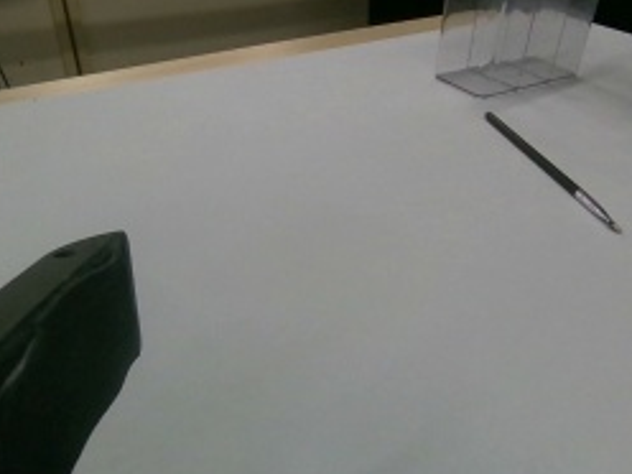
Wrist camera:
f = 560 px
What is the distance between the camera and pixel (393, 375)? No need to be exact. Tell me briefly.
Maybe 21 centimeters.
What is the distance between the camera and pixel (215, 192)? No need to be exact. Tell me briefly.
Maybe 31 centimeters.
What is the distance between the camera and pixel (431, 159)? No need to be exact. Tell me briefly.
Maybe 35 centimeters.
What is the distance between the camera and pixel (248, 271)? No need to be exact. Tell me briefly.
Maybe 26 centimeters.
